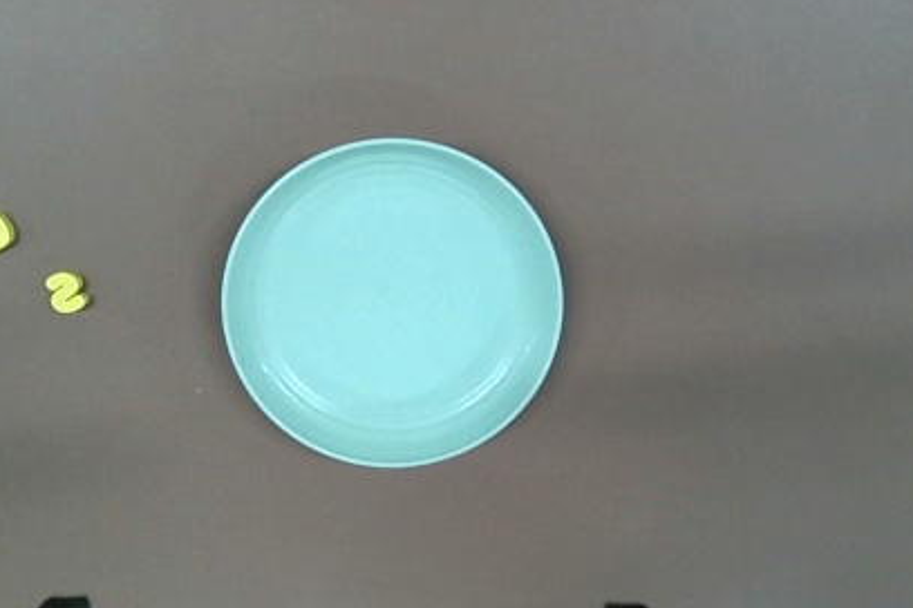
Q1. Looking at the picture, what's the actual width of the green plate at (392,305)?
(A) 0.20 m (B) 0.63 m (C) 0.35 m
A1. A

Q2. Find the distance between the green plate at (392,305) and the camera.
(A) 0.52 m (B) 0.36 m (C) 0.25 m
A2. A

